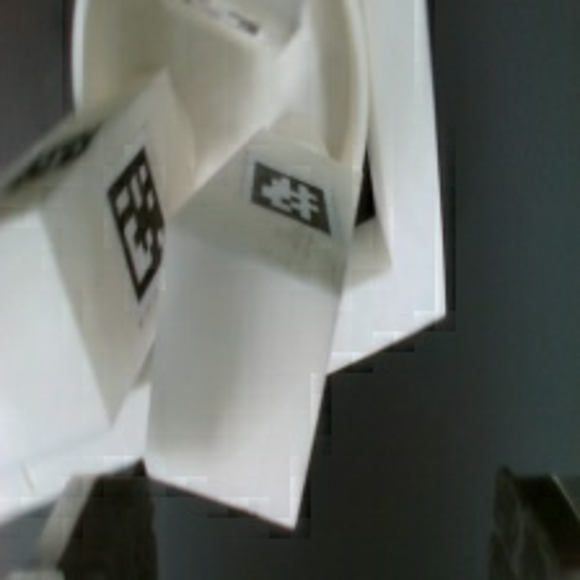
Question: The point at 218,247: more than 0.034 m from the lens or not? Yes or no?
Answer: yes

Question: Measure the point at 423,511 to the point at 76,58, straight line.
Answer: 0.216 m

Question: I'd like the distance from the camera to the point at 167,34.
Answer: 0.156 m

